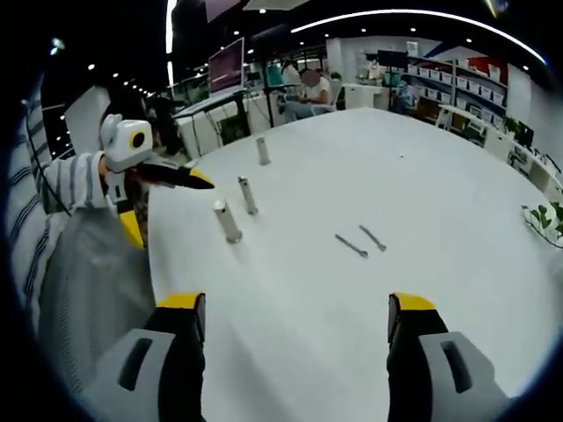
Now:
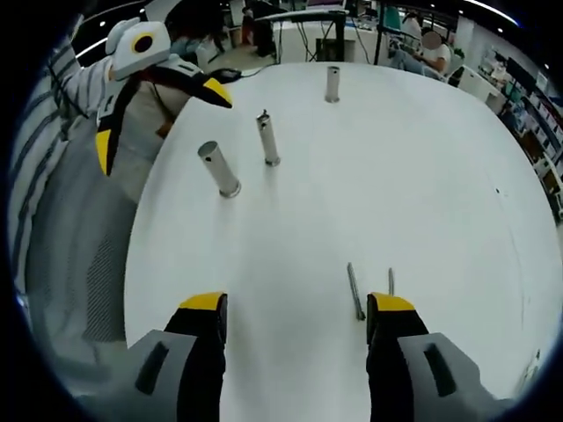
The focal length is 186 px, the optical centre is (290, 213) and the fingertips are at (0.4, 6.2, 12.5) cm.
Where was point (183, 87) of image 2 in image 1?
[169, 179]
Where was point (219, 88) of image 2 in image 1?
[200, 175]
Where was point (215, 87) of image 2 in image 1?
[198, 174]
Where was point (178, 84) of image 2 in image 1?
[164, 178]
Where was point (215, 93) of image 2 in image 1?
[200, 179]
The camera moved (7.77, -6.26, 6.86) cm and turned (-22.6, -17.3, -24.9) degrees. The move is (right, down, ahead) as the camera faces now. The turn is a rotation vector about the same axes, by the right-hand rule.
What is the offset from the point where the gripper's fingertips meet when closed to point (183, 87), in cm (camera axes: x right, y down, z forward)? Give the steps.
In image 1: (169, 179)
Lens distortion: too large to triangulate
Depth by eye ≈ 15.9 cm
Right of the camera ≈ -13.1 cm
Down from the camera ≈ -15.3 cm
Offset = (right, down, depth) - fingertips = (-13.1, -15.3, 15.9) - (0.4, 6.2, 12.5) = (-13.5, -21.5, 3.4) cm
Would the fingertips close on that exact spot? no
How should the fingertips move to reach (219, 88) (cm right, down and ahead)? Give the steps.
In image 1: (200, 175)
Lens distortion: too large to triangulate
Depth by eye ≈ 17.0 cm
Right of the camera ≈ -8.4 cm
Down from the camera ≈ -14.6 cm
Offset = (right, down, depth) - fingertips = (-8.4, -14.6, 17.0) - (0.4, 6.2, 12.5) = (-8.8, -20.8, 4.5) cm
Would the fingertips close on that exact spot? no
